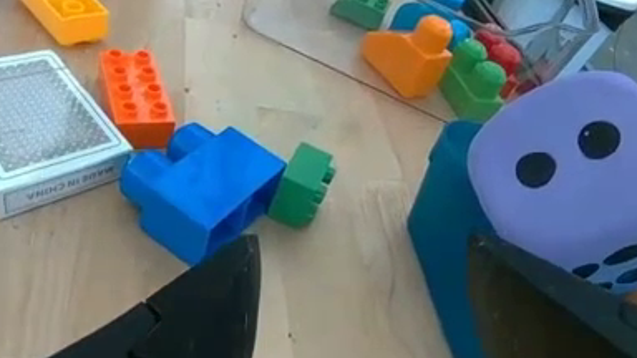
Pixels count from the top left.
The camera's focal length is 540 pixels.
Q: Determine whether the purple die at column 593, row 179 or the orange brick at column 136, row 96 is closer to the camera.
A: the purple die
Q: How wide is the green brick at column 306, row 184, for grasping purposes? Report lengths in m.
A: 0.023 m
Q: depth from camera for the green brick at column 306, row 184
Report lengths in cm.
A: 27.0 cm
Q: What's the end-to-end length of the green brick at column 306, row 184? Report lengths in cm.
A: 4.4 cm
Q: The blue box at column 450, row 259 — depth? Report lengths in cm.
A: 25.8 cm
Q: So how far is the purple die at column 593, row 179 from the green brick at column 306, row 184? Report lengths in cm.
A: 12.9 cm
